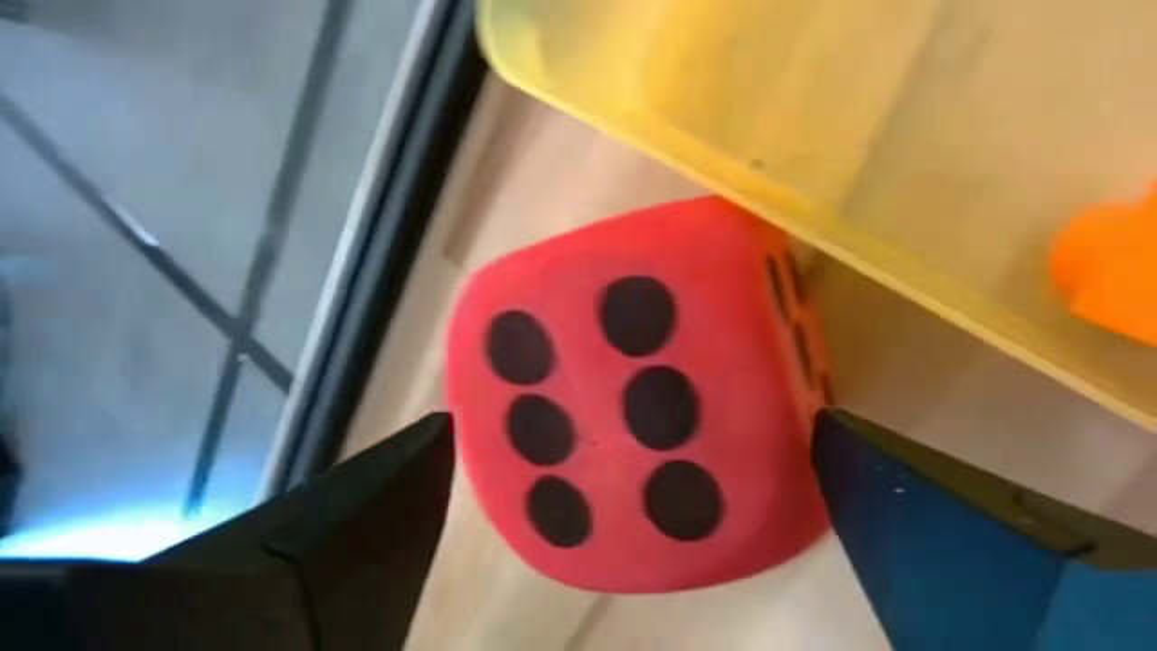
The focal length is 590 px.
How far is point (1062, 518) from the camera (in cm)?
6.6
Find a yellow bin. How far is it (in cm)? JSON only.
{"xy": [917, 125], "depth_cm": 15.8}
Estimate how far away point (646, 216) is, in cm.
12.0
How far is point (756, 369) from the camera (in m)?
0.111
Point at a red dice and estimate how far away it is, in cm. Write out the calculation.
Pixel: (637, 380)
Edges: (597, 225), (688, 587)
Span in pixels = √((688 − 597)² + (587 − 225)²) = 373 px
Real span ≈ 7.6 cm
Distance = focal length × real span / span in pixels = 590 × 7.6 / 373 = 12.0 cm
